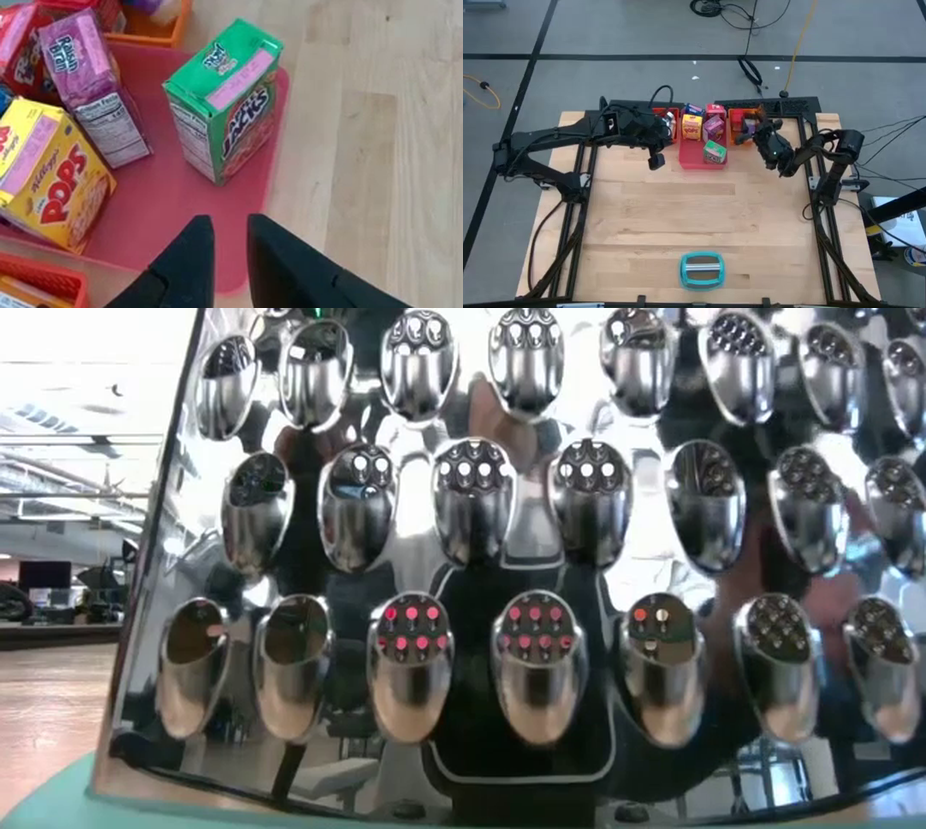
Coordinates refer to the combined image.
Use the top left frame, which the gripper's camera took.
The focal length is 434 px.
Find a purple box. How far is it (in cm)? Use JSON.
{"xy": [88, 83], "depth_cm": 28.6}
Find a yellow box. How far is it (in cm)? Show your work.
Position in the image: (38, 170)
Edge pixels: (15, 223), (75, 123)
Size in pixels = √((75 − 15)² + (223 − 123)²) = 117 px
Physical size ≈ 7.5 cm
Distance from the camera = focal length × physical size / size in pixels = 434 × 7.5 / 117 = 27.8 cm
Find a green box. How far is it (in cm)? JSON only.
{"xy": [222, 96], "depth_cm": 27.2}
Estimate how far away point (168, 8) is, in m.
0.414
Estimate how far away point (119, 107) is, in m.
0.307
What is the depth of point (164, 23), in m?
0.423
